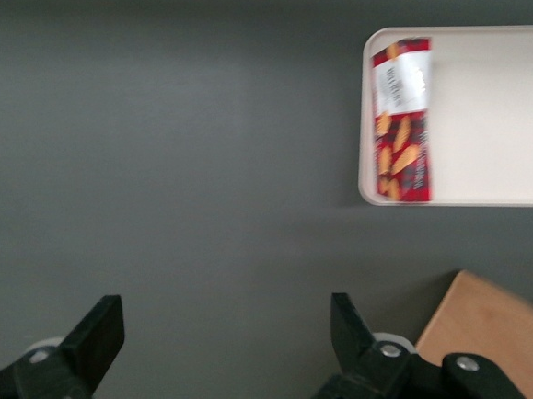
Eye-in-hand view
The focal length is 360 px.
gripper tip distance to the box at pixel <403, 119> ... 399 mm.
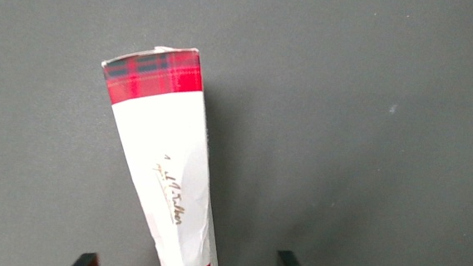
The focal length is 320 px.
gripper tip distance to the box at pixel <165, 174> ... 58 mm.
